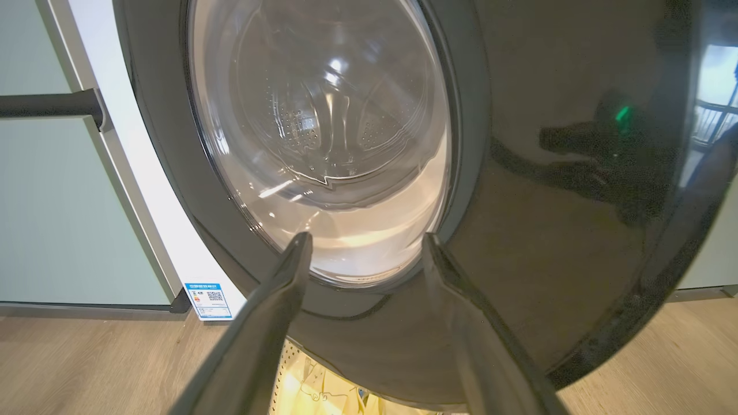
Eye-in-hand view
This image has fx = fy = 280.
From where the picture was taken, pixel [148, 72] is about 0.292 m away.
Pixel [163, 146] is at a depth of 0.329 m.
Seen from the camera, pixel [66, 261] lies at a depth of 0.481 m.
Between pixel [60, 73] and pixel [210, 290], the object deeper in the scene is pixel [210, 290].
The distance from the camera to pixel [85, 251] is 0.469 m.
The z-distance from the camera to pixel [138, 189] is 0.417 m.
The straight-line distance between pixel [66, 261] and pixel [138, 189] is 0.244 m.
